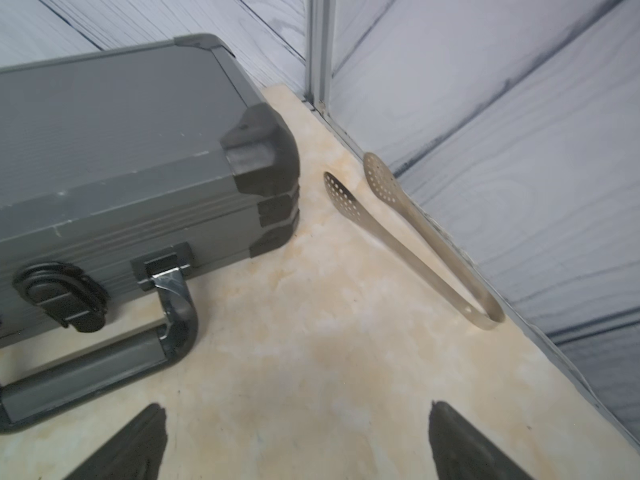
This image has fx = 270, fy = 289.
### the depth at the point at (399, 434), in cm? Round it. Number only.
16

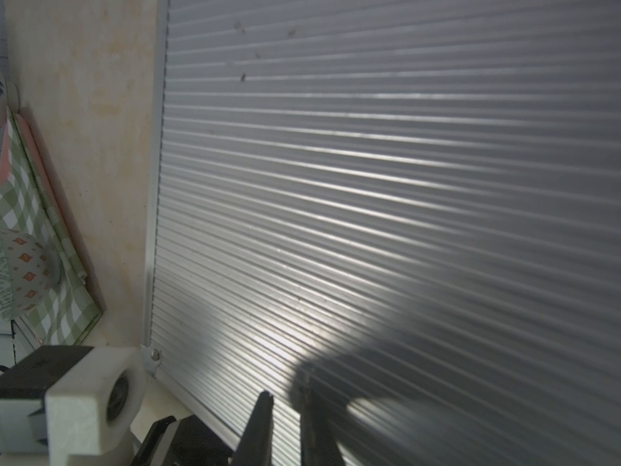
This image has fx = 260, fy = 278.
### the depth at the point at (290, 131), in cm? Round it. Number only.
8

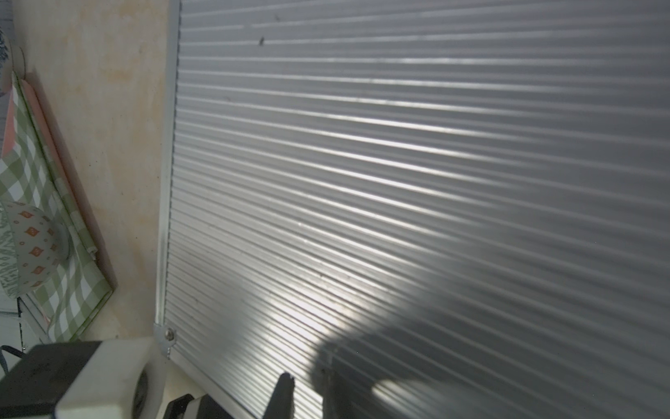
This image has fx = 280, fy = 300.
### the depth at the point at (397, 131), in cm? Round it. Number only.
7

